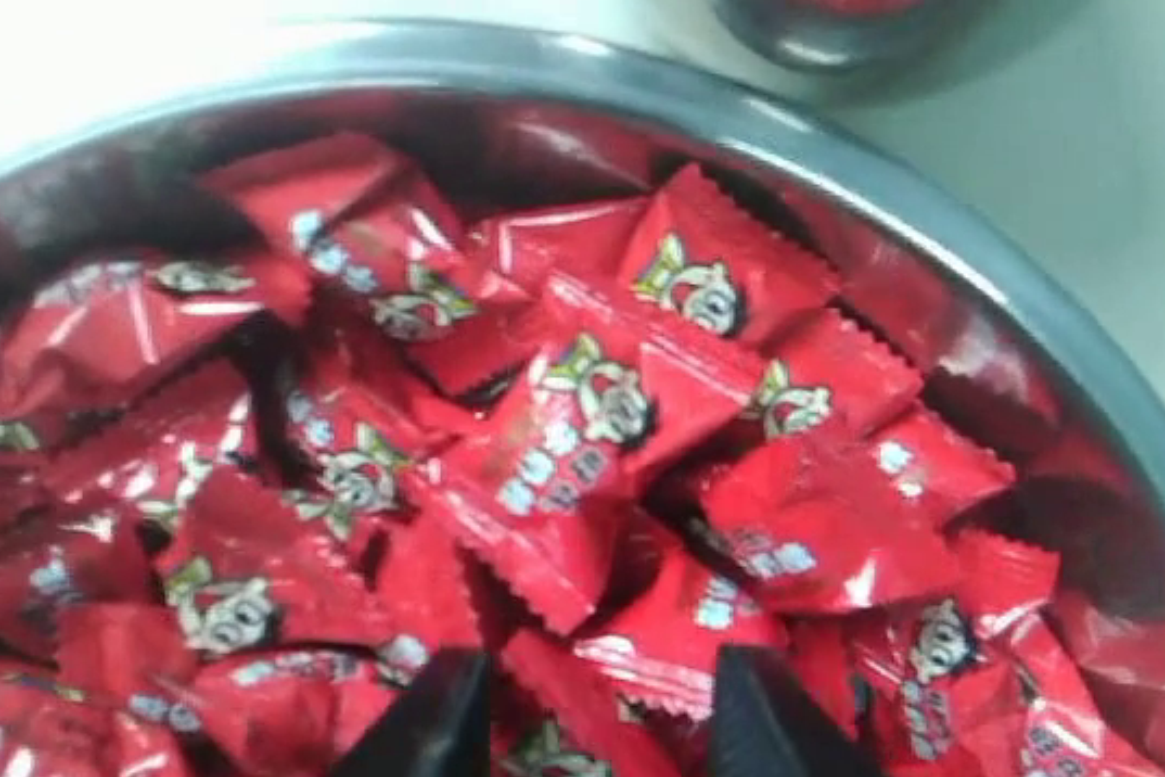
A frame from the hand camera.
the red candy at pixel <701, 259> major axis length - 1 inch
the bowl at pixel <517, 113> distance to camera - 5 inches
